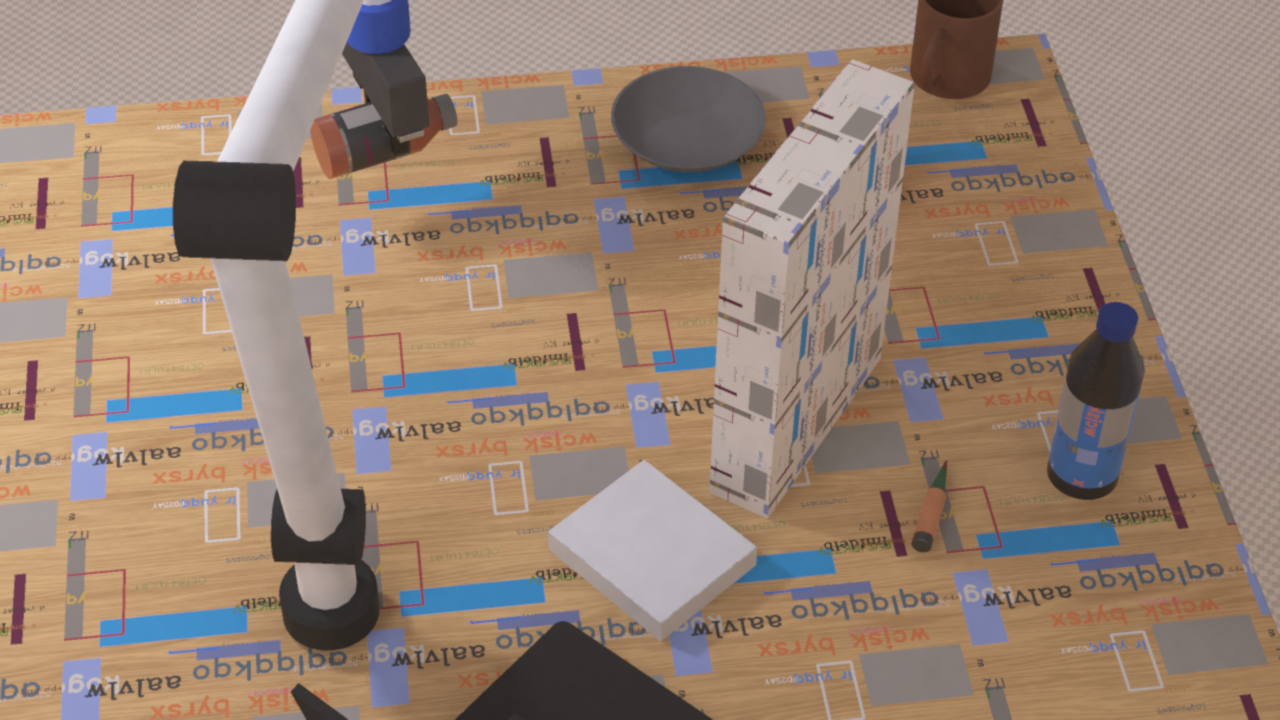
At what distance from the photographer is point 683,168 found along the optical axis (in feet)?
6.976

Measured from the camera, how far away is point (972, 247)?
2101 mm

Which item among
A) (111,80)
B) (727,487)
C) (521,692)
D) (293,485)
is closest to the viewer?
(293,485)

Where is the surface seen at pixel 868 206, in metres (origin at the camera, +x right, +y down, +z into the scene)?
(0.174, -0.117, 1.800)

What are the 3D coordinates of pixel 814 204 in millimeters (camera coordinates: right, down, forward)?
(125, -111, 1689)

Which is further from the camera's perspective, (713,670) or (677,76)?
(677,76)

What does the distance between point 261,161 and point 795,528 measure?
25.48 inches

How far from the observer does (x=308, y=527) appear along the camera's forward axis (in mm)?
1693

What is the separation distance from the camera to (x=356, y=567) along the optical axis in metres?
1.806

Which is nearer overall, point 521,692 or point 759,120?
point 521,692

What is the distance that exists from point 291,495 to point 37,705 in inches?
11.11

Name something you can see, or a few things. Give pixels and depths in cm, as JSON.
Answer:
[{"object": "bowl", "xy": [688, 118], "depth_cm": 220.9}, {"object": "bottle", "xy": [369, 137], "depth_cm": 200.0}]

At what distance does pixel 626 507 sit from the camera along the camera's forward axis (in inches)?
73.33

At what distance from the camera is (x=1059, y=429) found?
6.150 ft

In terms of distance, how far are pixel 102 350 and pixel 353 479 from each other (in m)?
0.265

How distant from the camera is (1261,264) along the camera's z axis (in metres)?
3.094

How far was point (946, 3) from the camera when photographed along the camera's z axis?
224.8 centimetres

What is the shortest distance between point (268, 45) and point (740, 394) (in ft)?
5.758
